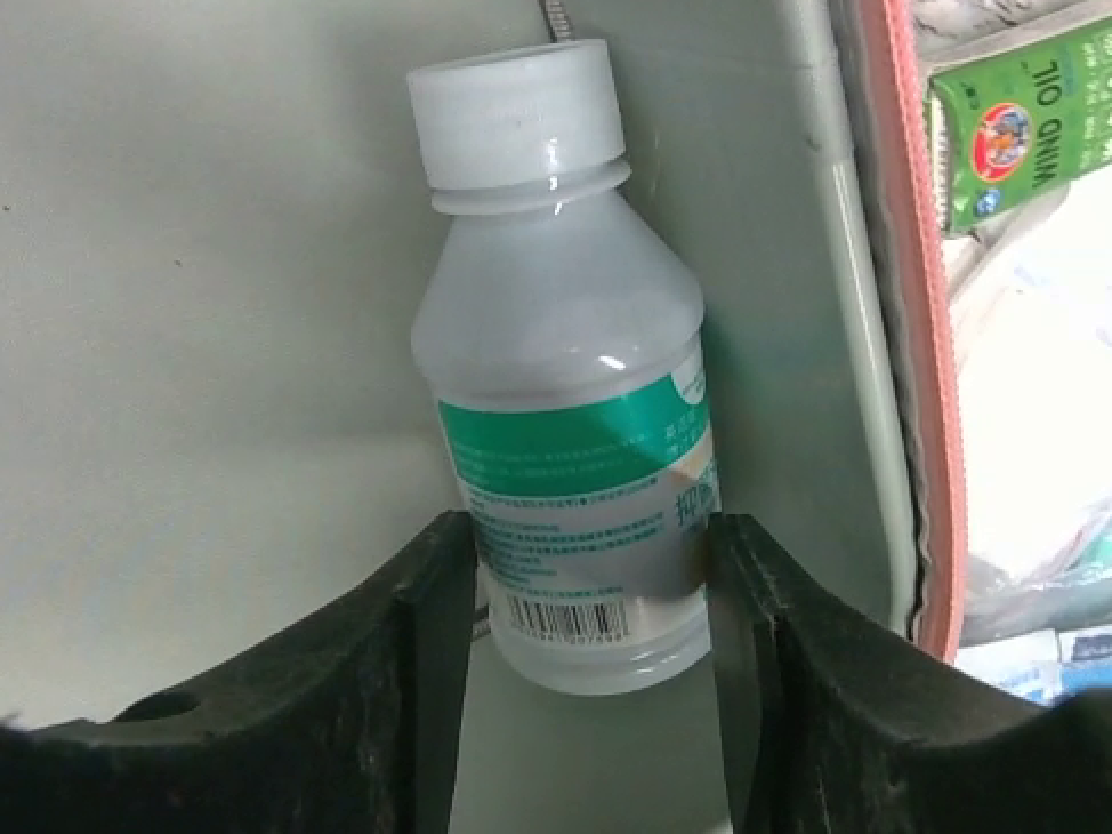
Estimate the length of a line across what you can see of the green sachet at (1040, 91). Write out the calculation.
Real size ≈ 3.3 cm
Opposite edges: (1017, 28), (1072, 178)
Apparent size = √((1072 − 1017)² + (178 − 28)²) = 160 px
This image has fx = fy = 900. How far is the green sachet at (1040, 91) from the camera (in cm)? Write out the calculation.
Distance from the camera = focal length × real size ÷ apparent size = 900 × 3.3 ÷ 160 = 18.6 cm
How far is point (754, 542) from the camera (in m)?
0.124
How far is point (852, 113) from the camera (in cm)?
9.8
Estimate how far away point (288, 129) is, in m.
0.136
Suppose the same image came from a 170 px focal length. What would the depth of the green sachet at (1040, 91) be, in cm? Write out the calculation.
Distance from the camera = focal length × real size ÷ apparent size = 170 × 3.3 ÷ 160 = 3.5 cm
